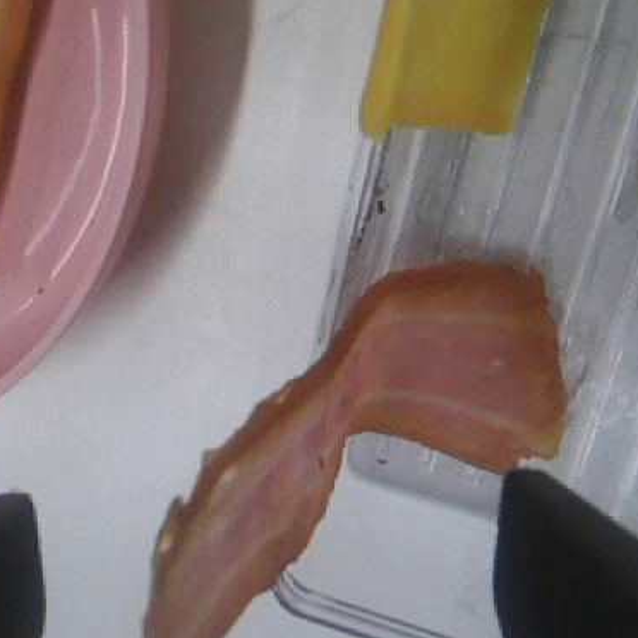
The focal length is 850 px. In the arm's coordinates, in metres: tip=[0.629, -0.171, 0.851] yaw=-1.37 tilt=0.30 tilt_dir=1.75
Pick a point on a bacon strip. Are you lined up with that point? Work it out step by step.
Bacon strip: pixel (445, 359)
Spot straight below the gripper: (294, 457)
Error right in the picture ≈ 0.020 m
Error up in the picture ≈ -0.002 m
Picture right, in the arm's axes = (cos(yaw), sin(yaw)) = (cos(-1.37), sin(-1.37)) = (0.199, -0.980)
Picture up, in the arm's axes = (-sin(yaw), cos(yaw)) = (0.980, 0.199)
Move = error right * picture right + error up * picture up = 0.020 * (0.199, -0.980) + (-0.002) * (0.980, 0.199) = (0.002, -0.020) m
Target = tip + move = (0.629, -0.171) + (0.002, -0.020) = (0.631, -0.191) m
Distance to move = sqrt(0.002^2 + (-0.020)^2) = 0.02010 m
Lined up (within 0.02 m)? 0.02010 >= 0.02, so no
